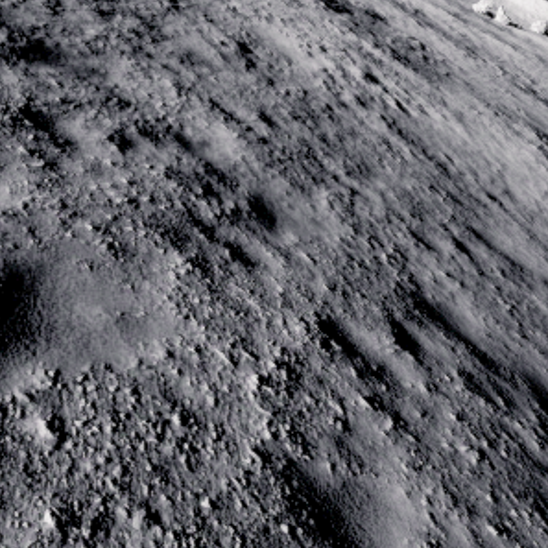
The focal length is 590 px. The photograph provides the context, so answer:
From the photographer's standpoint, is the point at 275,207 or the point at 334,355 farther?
the point at 275,207

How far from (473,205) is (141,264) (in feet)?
29.4

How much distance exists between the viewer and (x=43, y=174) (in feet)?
18.6

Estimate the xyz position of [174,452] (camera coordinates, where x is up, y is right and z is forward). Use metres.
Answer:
(-1.10, -0.62, 3.63)

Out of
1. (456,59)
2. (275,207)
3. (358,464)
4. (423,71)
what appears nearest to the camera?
(358,464)

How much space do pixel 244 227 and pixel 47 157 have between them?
7.37 feet

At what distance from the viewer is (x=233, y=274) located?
5808 millimetres

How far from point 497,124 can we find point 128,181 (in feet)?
62.0

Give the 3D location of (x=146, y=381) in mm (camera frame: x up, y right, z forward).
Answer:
(-730, -877, 4031)

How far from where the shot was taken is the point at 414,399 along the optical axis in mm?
5461

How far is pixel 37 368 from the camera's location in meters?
3.67

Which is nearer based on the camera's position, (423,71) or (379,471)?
(379,471)

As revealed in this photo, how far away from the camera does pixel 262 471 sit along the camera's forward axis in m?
3.85

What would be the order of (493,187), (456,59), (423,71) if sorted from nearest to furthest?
(493,187)
(423,71)
(456,59)

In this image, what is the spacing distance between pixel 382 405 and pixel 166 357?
6.48 ft

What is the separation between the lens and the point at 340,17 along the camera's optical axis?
26516mm

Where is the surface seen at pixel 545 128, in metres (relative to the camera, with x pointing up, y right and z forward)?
(6.62, 12.24, 26.99)

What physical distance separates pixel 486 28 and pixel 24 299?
74.9 m

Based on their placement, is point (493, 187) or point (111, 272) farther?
point (493, 187)

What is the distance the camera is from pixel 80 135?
6.78 meters

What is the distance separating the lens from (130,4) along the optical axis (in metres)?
13.0

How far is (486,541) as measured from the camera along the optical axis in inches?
170

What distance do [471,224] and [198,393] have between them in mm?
8479
